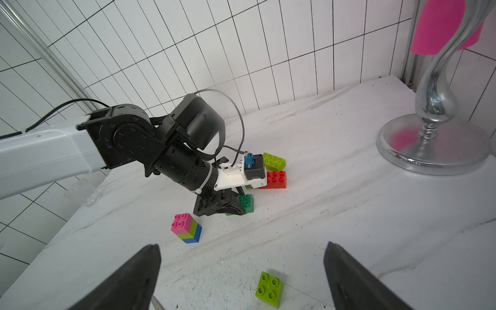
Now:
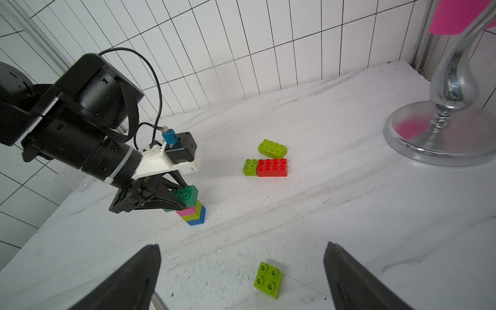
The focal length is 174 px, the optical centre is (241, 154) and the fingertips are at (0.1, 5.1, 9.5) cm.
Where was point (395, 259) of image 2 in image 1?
[390, 266]
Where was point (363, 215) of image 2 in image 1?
[359, 224]
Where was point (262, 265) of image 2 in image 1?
[263, 275]
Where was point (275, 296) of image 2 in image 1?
[276, 305]
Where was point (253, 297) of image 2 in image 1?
[255, 307]
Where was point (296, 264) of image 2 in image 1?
[295, 273]
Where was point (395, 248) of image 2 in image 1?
[390, 256]
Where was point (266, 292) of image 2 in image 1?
[267, 301]
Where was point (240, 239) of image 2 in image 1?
[242, 250]
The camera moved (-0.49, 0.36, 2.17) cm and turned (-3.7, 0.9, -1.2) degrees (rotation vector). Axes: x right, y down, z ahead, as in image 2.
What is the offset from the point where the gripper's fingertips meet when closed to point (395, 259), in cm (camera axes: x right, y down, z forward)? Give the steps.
Match in image 1: (390, 266)
Lens distortion: small
With the camera's turn undone = (390, 266) rotated by (3.7, -0.9, 1.2) degrees = (378, 252)
Parallax in x = 378 - 395 = -17 px
Pixels from centre = 378 - 241 = 137 px
Depth = (focal length × move right - pixels from centre × move ahead) / parallax = (174 × (-0.49) - 137 × 2.17) / (-17) = (-85.26 - 297.29) / (-17) = -382.55 / (-17) = 22.5 cm
Right of the camera ≈ 20.1 cm
Down from the camera ≈ 12.7 cm
From the fingertips = (right, down, depth) - fingertips = (20.1, 12.7, 22.5) - (0.1, 5.1, 9.5) = (20.0, 7.6, 13.0) cm
Between the fingers? no
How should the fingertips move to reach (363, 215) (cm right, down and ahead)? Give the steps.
Match in image 1: (359, 224)
Lens distortion: small
With the camera's turn undone = (359, 224) rotated by (3.7, -0.9, 1.2) degrees = (351, 213)
Parallax in x = 351 - 363 = -12 px
Pixels from centre = 351 - 241 = 110 px
Depth = (focal length × move right - pixels from centre × move ahead) / parallax = (174 × (-0.49) - 110 × 2.17) / (-12) = (-85.26 - 238.7) / (-12) = -323.96 / (-12) = 27.0 cm
Right of the camera ≈ 19.0 cm
Down from the camera ≈ 8.9 cm
From the fingertips = (right, down, depth) - fingertips = (19.0, 8.9, 27.0) - (0.1, 5.1, 9.5) = (18.9, 3.8, 17.5) cm
Between the fingers? no
